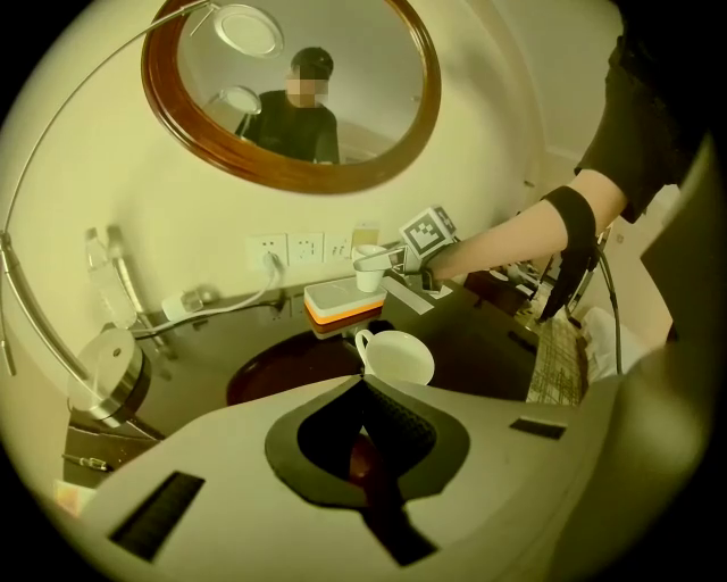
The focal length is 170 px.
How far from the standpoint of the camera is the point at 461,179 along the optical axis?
25.99 inches

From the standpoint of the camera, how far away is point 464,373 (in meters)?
0.29

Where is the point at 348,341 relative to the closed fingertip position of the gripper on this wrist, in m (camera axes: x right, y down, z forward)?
(-0.034, 0.052, 0.211)

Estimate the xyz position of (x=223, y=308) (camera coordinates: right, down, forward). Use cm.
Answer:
(-30.1, 4.7, 31.2)

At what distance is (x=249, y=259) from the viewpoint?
1.186ft

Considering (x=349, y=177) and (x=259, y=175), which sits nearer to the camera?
(x=259, y=175)

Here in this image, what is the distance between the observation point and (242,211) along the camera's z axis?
30.8 cm

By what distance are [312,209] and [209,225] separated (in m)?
0.24

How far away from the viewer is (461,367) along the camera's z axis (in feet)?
0.98

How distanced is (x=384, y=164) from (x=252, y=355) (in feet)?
1.79

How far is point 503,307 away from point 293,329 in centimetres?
130.7

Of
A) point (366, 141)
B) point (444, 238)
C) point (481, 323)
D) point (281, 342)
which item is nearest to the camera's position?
point (444, 238)

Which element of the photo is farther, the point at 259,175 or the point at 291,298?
the point at 291,298

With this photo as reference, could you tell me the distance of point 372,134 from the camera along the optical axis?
1.187 ft

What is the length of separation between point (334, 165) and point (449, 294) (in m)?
0.51

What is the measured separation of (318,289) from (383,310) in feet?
0.54

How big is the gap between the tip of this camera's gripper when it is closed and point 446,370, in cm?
26.2

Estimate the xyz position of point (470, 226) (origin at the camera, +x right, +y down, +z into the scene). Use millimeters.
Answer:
(668, -369, 917)

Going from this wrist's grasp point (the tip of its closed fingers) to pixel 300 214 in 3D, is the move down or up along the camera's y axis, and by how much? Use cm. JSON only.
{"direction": "up", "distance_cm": 23.0}

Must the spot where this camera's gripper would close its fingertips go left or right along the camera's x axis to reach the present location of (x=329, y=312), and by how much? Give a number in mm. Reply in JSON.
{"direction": "left", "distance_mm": 72}

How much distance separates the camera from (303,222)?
399mm

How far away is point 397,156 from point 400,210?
0.18 metres

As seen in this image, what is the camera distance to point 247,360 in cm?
24.0

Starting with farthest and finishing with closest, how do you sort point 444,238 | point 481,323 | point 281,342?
point 481,323 → point 281,342 → point 444,238

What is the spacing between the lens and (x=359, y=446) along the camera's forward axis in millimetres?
168

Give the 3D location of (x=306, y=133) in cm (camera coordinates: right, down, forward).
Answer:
(-12.0, -33.0, 28.6)

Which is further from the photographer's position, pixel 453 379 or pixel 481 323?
pixel 481 323
